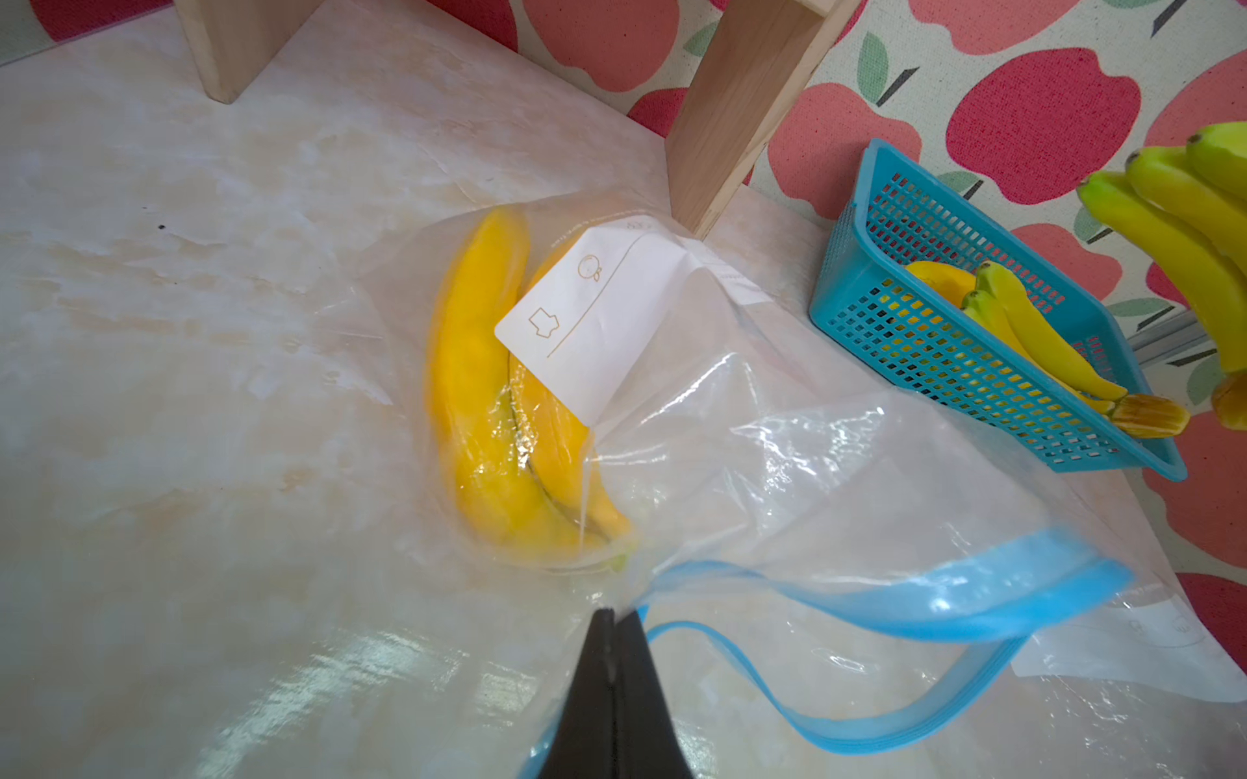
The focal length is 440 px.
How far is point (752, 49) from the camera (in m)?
0.360
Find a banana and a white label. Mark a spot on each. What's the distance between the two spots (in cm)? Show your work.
Banana: at (1054, 355), depth ≈ 40.4 cm
White label: at (578, 328), depth ≈ 16.5 cm
Gap in the image plane ≈ 42.2 cm
Depth gap = 40.4 − 16.5 = 23.9 cm
Distance = √(gap in the image plane² + depth gap²) = √(42.2² + 23.9²) = 48.5 cm
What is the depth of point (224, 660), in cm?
17.9
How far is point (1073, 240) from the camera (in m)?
0.572
